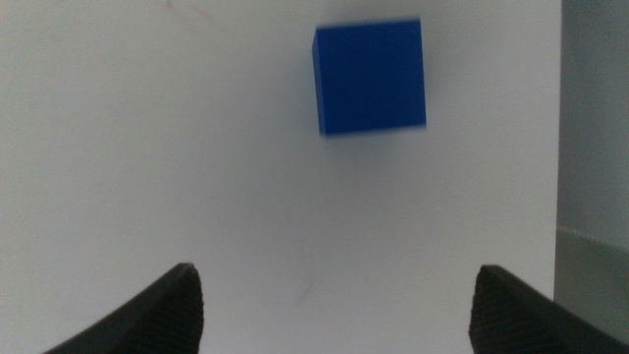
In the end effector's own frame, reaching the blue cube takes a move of 0.018 meters right, 0.049 meters up and 0.119 meters forward.
